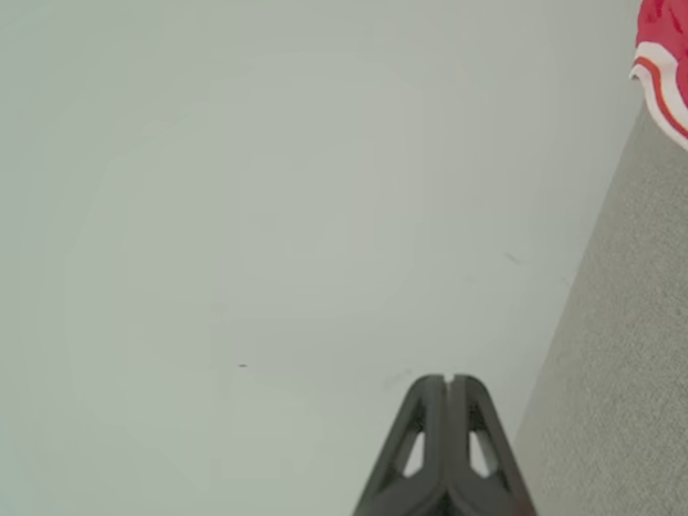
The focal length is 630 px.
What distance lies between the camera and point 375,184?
44.3cm

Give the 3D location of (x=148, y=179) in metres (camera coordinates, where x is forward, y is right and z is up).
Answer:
(0.444, -0.126, 0.050)

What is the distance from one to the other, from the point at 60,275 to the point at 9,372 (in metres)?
0.087

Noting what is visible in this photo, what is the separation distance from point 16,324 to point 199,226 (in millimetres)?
150

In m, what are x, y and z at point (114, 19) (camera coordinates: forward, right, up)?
(0.434, -0.141, 0.149)

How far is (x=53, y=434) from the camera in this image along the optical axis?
492 millimetres

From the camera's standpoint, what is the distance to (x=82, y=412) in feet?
1.586

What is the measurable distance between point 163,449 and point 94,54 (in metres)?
0.278

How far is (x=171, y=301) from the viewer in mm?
458

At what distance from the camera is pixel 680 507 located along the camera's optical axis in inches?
7.98

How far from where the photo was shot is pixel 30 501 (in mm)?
511

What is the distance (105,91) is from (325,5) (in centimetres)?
15.1

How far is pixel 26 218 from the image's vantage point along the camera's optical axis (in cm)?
46.1

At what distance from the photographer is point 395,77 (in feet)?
1.411

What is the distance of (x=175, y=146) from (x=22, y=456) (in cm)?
26.3

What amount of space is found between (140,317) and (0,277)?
0.098 meters

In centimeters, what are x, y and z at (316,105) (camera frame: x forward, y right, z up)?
(43.0, -1.7, 9.9)

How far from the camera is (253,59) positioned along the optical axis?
0.428 m
